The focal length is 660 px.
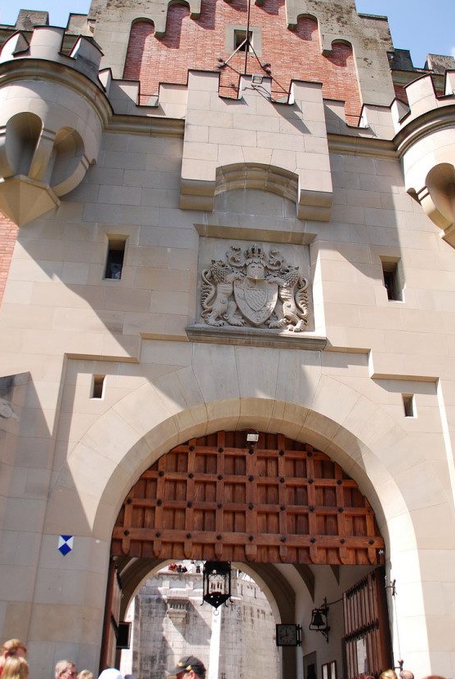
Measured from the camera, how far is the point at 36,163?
1012 cm

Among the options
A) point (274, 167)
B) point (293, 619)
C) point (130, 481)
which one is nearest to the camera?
point (130, 481)

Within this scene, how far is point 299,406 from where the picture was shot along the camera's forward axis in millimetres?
9587

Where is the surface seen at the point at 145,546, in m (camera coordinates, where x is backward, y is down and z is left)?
(-9.21, 2.90, 1.15)

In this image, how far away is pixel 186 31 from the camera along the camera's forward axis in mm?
14777

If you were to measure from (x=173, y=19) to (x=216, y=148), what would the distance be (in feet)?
18.5

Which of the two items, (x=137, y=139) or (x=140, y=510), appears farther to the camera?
(x=137, y=139)

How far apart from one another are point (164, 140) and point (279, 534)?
6.93m

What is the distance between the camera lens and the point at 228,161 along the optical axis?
11115 mm

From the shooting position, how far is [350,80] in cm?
1450

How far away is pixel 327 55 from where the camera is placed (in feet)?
48.9

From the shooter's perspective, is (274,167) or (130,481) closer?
(130,481)

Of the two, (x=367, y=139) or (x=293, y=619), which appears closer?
(x=367, y=139)

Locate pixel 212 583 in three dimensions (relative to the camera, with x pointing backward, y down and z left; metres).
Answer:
(-12.40, 4.60, 0.28)

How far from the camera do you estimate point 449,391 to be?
992cm

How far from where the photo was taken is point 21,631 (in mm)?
7731

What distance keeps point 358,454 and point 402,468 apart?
2.11 ft

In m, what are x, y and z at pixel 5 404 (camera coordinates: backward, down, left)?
(-8.80, 0.87, 2.99)

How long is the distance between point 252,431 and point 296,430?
70 centimetres

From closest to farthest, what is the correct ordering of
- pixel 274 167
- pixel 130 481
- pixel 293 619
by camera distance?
pixel 130 481, pixel 274 167, pixel 293 619

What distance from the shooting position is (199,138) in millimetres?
11256

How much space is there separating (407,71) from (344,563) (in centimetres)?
1126

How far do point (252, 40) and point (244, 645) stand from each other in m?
23.3
